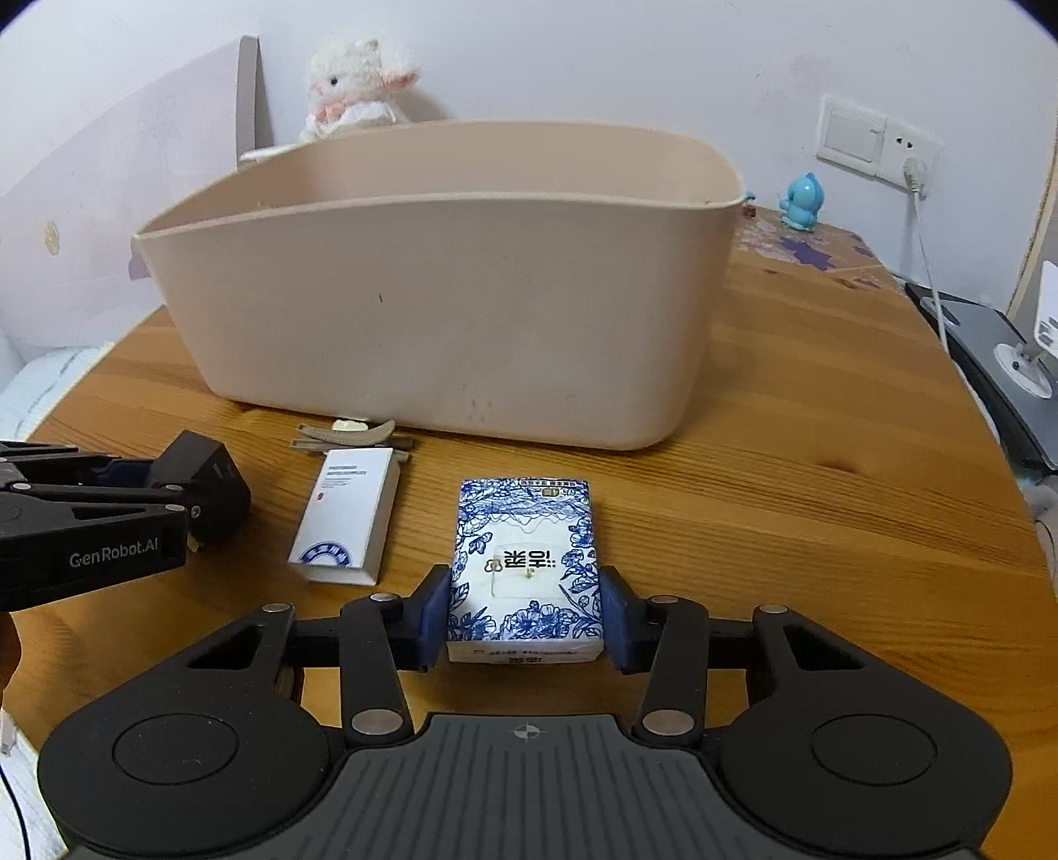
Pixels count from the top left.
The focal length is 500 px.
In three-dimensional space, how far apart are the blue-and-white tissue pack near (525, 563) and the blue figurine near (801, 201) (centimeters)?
About 54.5 cm, straight-line.

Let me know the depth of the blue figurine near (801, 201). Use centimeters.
Somewhere near 44.3 cm.

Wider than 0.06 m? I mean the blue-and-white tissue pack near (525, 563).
No

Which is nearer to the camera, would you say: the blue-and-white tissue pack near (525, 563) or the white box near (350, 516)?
I'd say the blue-and-white tissue pack.

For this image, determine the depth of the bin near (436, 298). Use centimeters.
16.2 cm, roughly.

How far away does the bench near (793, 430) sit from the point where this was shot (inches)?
Close to 9.2 in.

